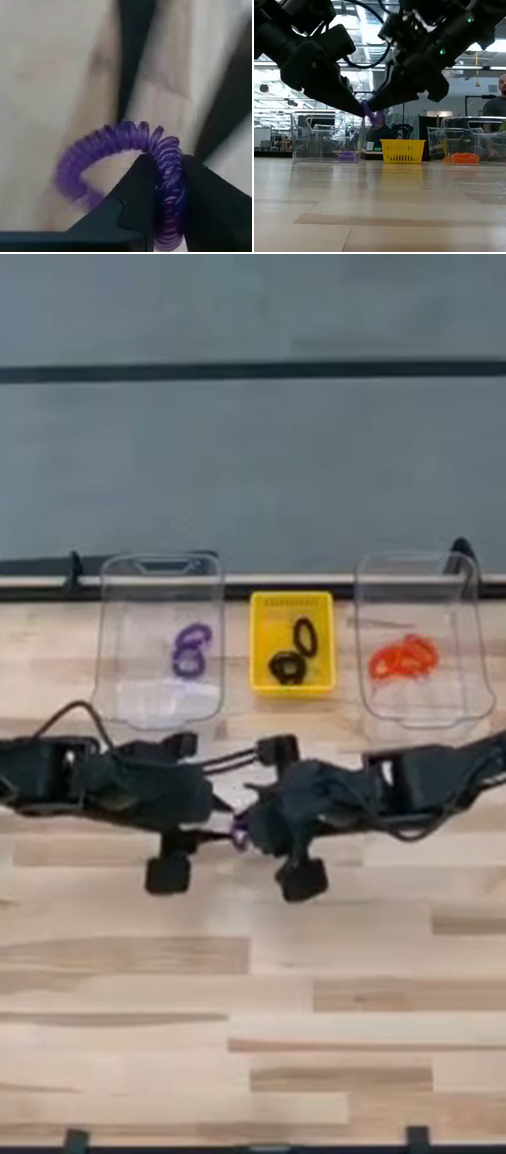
Operator: Does the spot at pixel column 82, row 213 appear deeper in the image than the spot at pixel column 217, row 186?
Robot: Yes.
Operator: Need the closer of the spot at pixel column 142, row 60 and the spot at pixel column 5, row 34 to the camera. Reply in plain English.
Robot: Looking at the spot at pixel column 142, row 60 and the spot at pixel column 5, row 34, what sits nearer the lens is the spot at pixel column 142, row 60.
Operator: Camera-to-spot at pixel column 53, row 142 range? Reply in plain English.
Robot: Seen from the camera, the spot at pixel column 53, row 142 lies at a depth of 19.9 cm.
Operator: Please compare the spot at pixel column 223, row 142 and the spot at pixel column 102, row 94 and say which is nearer to the camera. Reply in plain English.
Robot: Between the spot at pixel column 223, row 142 and the spot at pixel column 102, row 94, the one closer to the camera is the spot at pixel column 223, row 142.
Operator: Any idea how far the spot at pixel column 82, row 213 is from the spot at pixel column 217, row 186? Reply in plain English.
Robot: Measured in 3D, the distance from the spot at pixel column 82, row 213 to the spot at pixel column 217, row 186 is 12.6 cm.
